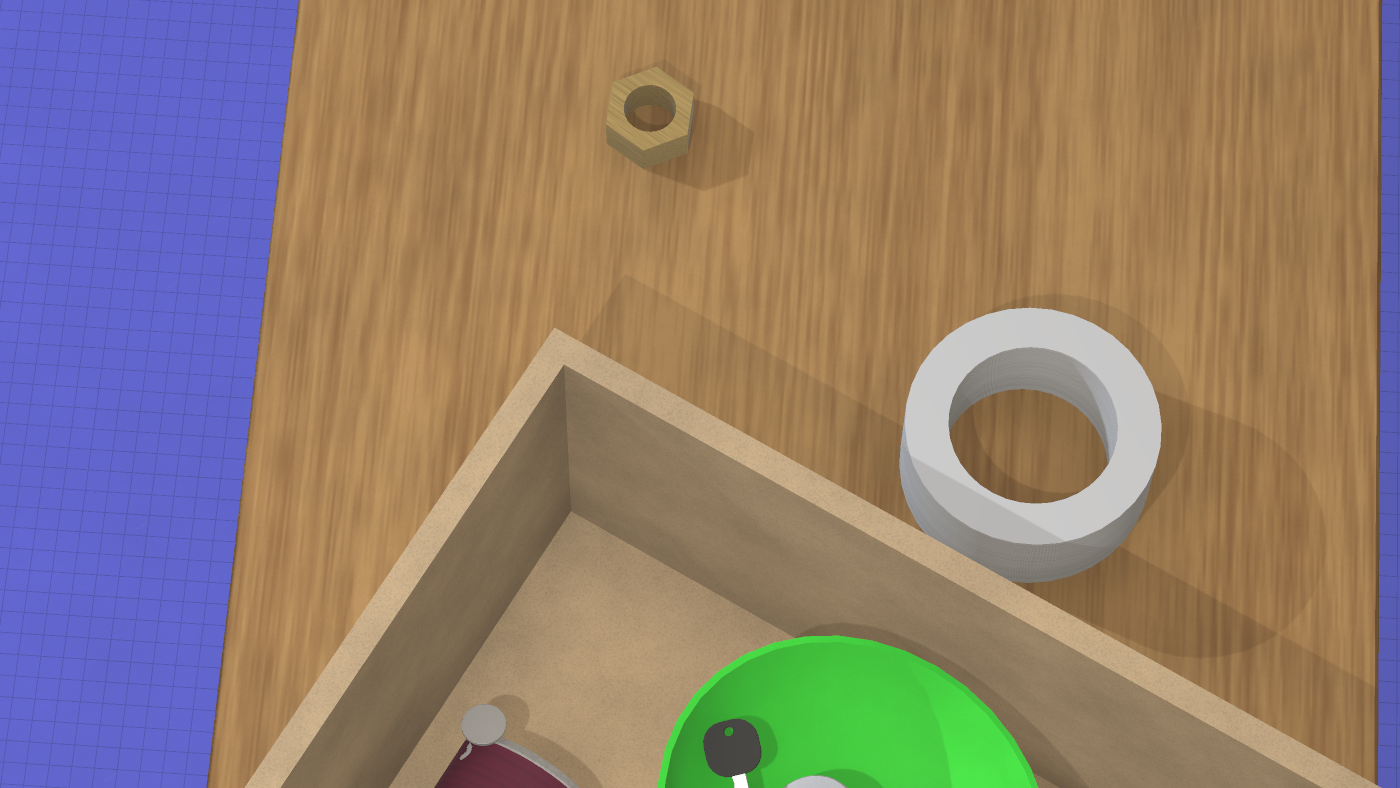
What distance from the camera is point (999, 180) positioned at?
203.8cm

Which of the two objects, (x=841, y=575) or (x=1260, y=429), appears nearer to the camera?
(x=841, y=575)

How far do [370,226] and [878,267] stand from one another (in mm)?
238

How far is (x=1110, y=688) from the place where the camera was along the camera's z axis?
178.0cm

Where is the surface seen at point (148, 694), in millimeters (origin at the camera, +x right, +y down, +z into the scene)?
(-358, 195, 2809)

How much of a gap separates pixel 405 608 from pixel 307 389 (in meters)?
0.24

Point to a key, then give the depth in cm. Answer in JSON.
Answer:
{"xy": [732, 750], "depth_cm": 179.7}

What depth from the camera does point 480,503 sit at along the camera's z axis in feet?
5.92

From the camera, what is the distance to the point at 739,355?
2.00m

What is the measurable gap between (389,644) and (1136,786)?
1.089ft

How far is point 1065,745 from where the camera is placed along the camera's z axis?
6.127 feet

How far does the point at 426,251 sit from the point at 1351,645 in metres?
0.46

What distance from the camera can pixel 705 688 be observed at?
1790mm

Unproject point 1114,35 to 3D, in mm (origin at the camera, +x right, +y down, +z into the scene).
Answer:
(198, -171, 2069)

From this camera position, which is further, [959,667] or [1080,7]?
[1080,7]

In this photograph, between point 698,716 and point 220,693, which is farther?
point 220,693

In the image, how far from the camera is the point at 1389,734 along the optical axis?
2.81 metres

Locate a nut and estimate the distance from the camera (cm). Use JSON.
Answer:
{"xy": [643, 94], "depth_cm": 204.1}

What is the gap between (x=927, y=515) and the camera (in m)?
1.95
